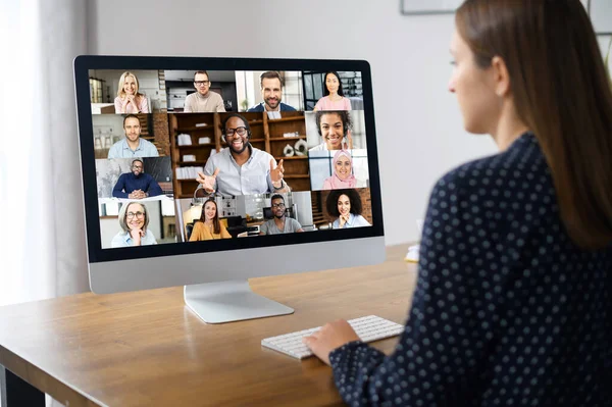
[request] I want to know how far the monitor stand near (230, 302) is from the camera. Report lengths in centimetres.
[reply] 234.9 cm or so.
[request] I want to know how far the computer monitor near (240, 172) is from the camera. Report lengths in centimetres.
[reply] 226.9 cm or so.
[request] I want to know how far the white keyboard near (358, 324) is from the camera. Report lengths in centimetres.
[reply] 216.9 cm or so.
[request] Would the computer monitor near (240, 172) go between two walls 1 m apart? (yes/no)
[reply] yes
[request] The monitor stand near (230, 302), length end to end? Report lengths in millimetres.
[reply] 227 mm end to end.
